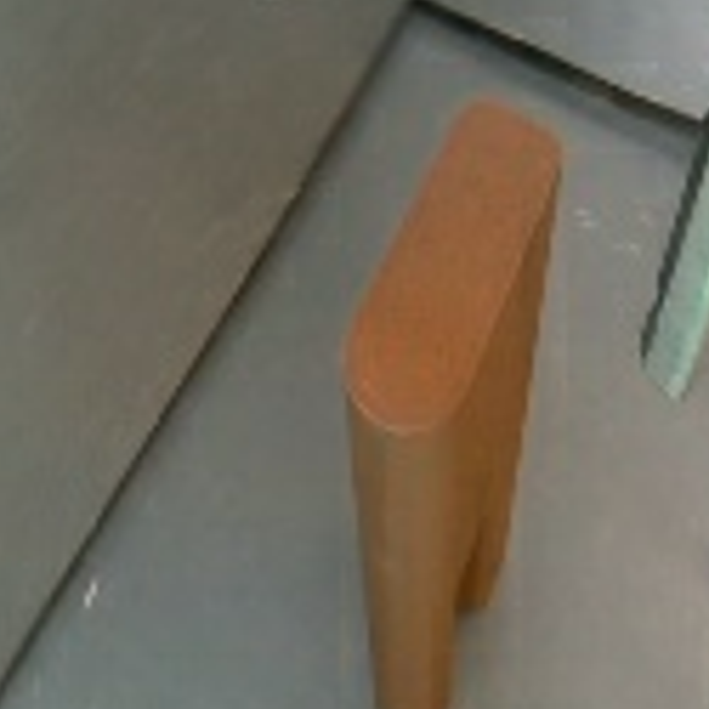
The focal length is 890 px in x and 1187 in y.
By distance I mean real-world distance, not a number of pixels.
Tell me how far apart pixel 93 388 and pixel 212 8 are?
0.119 m

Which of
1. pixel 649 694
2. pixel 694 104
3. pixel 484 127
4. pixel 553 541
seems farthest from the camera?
pixel 694 104

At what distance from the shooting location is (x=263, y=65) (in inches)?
14.10

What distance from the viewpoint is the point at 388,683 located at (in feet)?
0.829

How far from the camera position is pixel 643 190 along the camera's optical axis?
14.44 inches

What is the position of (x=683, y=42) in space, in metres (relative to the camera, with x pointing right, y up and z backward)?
(0.141, 0.100, -0.367)

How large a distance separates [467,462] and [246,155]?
0.647 feet

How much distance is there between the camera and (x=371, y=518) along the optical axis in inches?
7.37

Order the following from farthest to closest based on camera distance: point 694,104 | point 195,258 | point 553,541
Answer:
1. point 694,104
2. point 195,258
3. point 553,541

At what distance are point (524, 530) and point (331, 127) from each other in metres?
0.155

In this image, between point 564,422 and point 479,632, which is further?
point 564,422

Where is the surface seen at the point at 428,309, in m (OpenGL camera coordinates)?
(0.014, 0.006, -0.166)

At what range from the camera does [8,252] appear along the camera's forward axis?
295 millimetres

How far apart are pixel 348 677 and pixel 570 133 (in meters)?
0.201

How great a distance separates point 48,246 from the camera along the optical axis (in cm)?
30.3

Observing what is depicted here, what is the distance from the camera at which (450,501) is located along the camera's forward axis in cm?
18.2

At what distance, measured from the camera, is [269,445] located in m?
0.327

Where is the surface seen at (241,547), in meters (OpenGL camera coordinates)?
(-0.038, -0.049, -0.312)

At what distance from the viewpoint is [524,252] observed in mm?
171

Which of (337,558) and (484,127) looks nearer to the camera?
(484,127)

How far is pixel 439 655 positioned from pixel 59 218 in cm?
16.8

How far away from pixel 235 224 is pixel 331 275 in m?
0.041

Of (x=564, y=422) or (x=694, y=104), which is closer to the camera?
(x=564, y=422)
